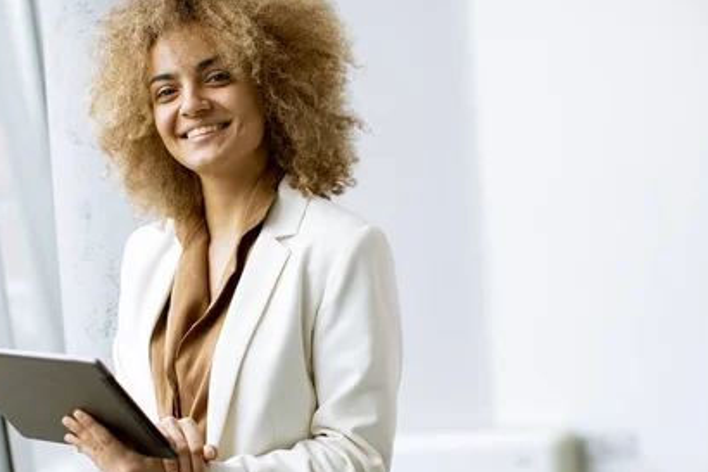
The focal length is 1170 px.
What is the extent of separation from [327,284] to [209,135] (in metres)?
0.28

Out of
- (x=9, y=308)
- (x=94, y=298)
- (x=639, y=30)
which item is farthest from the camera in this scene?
(x=639, y=30)

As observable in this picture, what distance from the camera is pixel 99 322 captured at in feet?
7.89

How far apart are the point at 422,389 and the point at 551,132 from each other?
1034 mm

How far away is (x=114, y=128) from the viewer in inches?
73.2

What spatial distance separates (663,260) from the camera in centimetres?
411

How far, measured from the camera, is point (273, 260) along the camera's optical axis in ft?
5.43

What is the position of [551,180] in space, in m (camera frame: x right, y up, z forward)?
(0.69, 0.19, 4.13)

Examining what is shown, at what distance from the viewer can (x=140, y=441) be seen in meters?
1.51

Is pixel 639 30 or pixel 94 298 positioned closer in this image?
pixel 94 298

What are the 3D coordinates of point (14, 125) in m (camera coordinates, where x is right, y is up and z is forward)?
(-0.96, 0.31, 3.29)

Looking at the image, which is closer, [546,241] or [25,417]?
[25,417]

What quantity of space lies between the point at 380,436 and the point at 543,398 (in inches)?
106

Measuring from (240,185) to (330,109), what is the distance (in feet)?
0.60

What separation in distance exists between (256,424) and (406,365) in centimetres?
268

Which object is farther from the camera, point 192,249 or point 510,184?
point 510,184

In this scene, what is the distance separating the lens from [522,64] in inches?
163

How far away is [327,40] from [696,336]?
270 centimetres

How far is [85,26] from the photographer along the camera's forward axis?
234 centimetres

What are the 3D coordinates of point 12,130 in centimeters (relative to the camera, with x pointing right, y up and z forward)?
(-96, 30, 328)

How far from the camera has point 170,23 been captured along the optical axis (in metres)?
1.72

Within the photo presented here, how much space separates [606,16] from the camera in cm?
408

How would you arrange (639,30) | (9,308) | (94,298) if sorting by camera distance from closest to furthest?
(94,298), (9,308), (639,30)
